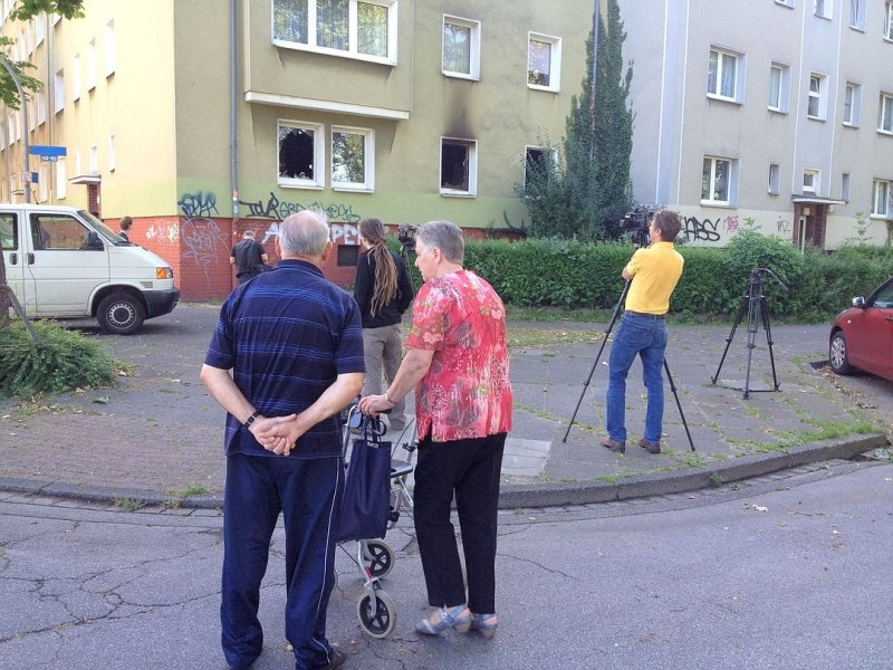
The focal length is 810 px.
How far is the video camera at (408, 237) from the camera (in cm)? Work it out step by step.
Edges: (408, 224), (404, 251)
True size ≈ 23.4 cm
Size in the image = √((408 − 404)² + (251 − 224)²) = 27 px
Distance from the camera = focal length × true size / size in the image = 810 × 23.4 / 27 = 702.0 cm
